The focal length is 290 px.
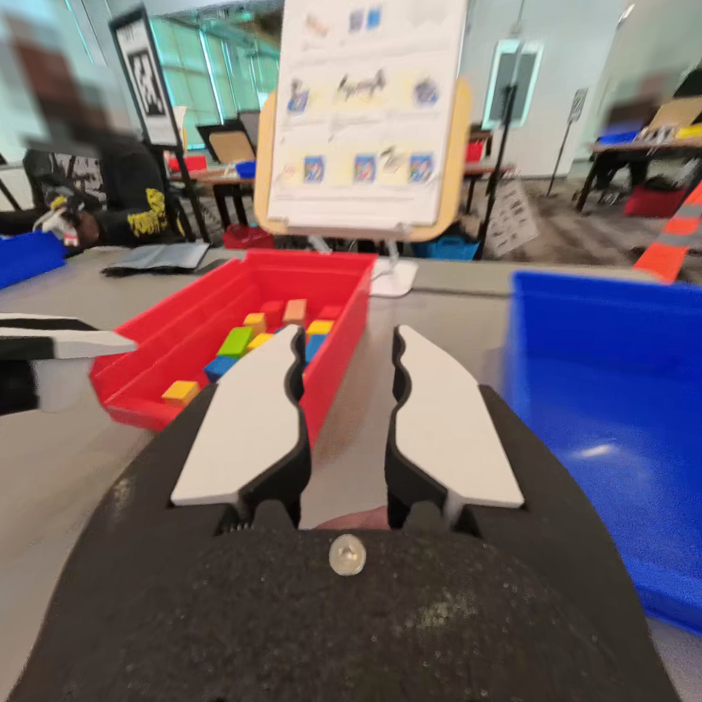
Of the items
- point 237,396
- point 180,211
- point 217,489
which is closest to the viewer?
point 217,489

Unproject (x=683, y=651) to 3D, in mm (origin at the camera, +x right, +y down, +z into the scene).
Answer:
(188, 170, 167)

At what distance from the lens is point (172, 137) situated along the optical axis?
90.7 centimetres

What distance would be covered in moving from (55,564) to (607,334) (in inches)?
22.32

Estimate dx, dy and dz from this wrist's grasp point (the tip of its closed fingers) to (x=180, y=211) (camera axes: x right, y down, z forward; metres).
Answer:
(-0.829, -0.667, 1.286)

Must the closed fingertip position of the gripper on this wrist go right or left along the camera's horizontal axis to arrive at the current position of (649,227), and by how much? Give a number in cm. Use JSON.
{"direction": "right", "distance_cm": 298.2}

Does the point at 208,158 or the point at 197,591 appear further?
the point at 208,158

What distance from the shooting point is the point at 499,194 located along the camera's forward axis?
6.706 ft

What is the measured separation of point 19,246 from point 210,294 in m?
0.76

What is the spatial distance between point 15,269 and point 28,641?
37.26 inches

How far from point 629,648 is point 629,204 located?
4.68m

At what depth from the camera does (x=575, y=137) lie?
14.794 ft

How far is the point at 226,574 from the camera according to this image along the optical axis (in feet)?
0.15

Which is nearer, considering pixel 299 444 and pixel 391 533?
pixel 391 533

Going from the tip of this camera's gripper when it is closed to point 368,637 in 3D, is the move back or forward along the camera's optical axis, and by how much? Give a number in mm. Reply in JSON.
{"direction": "back", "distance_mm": 102}

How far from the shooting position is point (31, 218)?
3.134 feet

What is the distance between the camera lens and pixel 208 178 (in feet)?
7.97

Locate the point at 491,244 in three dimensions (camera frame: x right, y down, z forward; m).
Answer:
(1.070, -0.807, 2.237)

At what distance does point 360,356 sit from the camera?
0.40 meters

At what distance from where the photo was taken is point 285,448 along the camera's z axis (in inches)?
2.81

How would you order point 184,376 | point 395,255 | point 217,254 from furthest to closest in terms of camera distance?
point 217,254 > point 395,255 > point 184,376

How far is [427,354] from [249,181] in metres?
2.72

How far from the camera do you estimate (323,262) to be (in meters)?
0.45

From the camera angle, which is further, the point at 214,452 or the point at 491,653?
the point at 214,452

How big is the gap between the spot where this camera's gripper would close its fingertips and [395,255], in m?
0.47

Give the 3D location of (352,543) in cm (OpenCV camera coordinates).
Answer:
(0.0, 3.3, 5.1)

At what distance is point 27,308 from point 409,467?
830 mm
